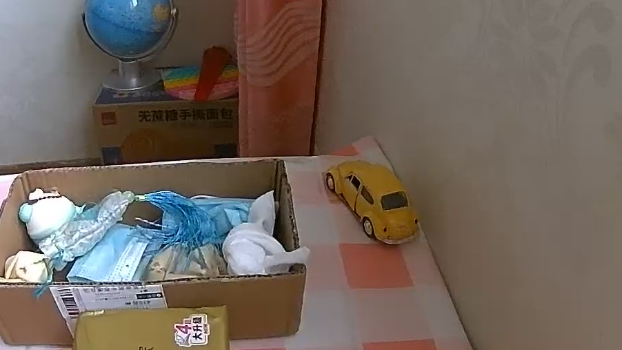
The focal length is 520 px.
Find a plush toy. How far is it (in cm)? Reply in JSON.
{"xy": [47, 215], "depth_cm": 38.3}
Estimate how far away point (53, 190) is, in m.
0.399
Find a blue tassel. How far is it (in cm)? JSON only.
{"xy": [185, 218], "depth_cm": 39.5}
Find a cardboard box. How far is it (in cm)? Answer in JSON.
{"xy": [255, 310], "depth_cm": 34.0}
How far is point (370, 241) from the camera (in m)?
0.455
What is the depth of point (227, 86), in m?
1.097
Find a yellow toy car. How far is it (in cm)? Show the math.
Pixel: (375, 201)
Endpoints: (356, 217), (399, 179)
Size in the image = √((399 − 356)² + (217 − 179)²) = 57 px
Physical size ≈ 5.2 cm
Depth = focal length × physical size ÷ size in the image = 520 × 5.2 ÷ 57 = 47.4 cm
